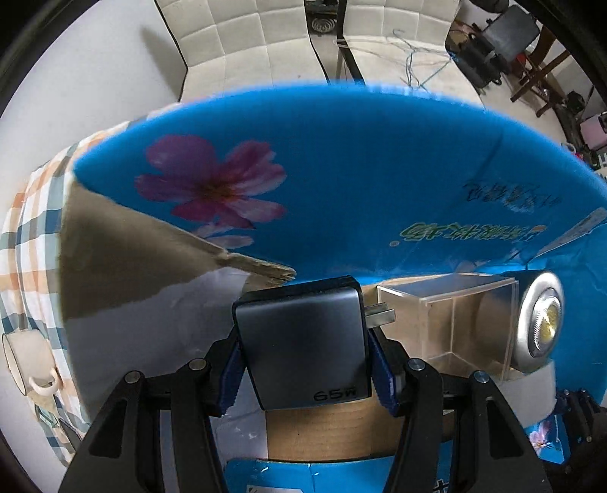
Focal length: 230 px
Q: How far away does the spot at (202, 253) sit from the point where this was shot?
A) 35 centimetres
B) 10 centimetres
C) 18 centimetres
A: B
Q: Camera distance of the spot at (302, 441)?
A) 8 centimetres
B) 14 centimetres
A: B
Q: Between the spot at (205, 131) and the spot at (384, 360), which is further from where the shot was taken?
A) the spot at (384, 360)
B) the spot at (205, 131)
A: A
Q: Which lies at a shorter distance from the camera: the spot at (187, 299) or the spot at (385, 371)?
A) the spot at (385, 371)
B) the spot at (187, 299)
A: A
